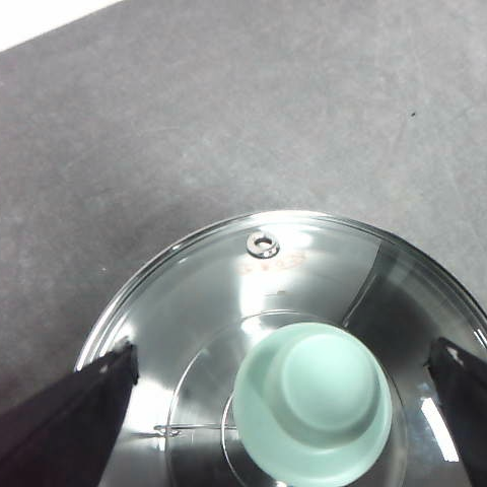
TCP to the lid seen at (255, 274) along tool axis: 0.071 metres
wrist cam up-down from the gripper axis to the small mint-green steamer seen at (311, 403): down by 0.011 metres
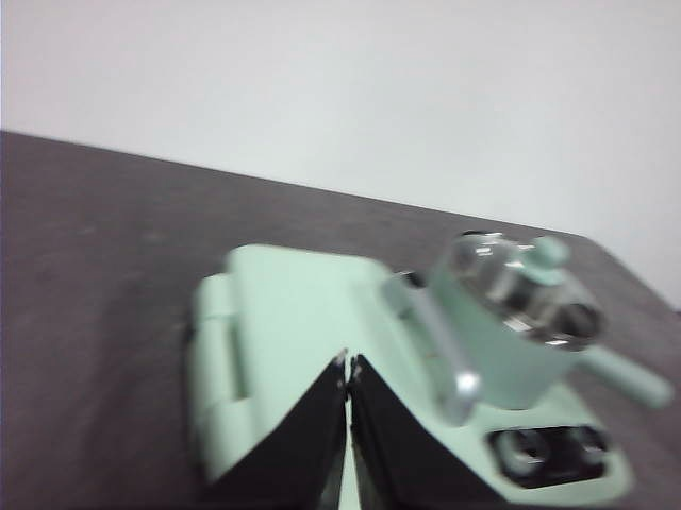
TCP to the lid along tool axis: 0.295 metres
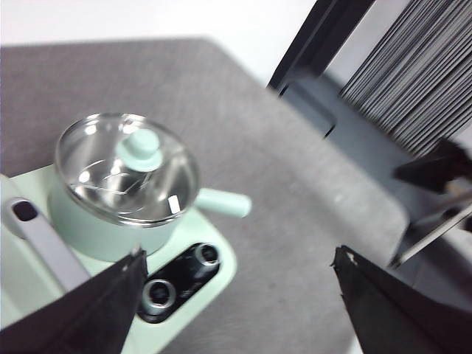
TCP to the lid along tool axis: 0.235 metres
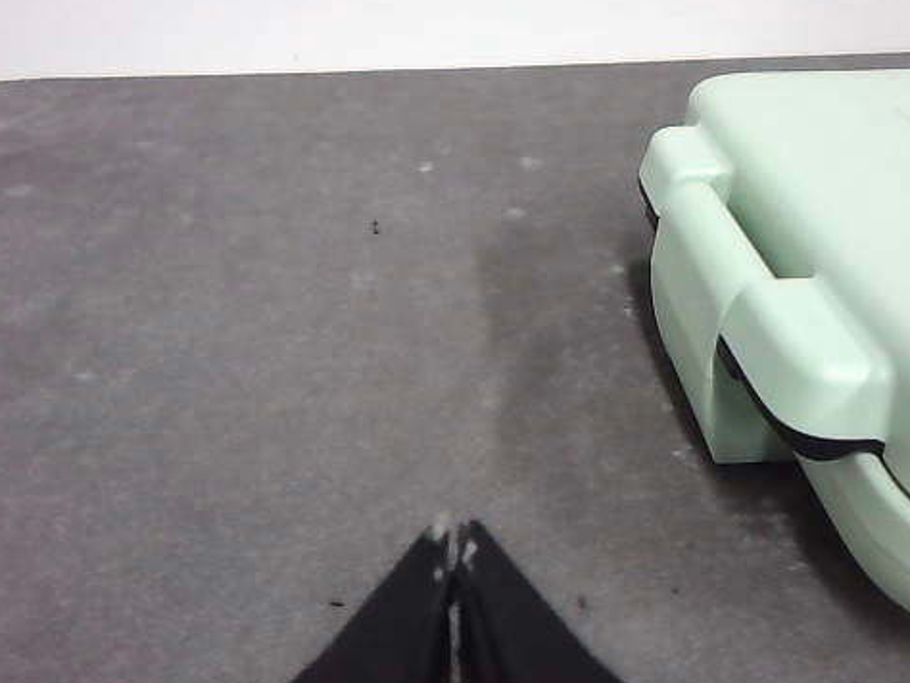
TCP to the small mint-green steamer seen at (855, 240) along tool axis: 0.145 metres
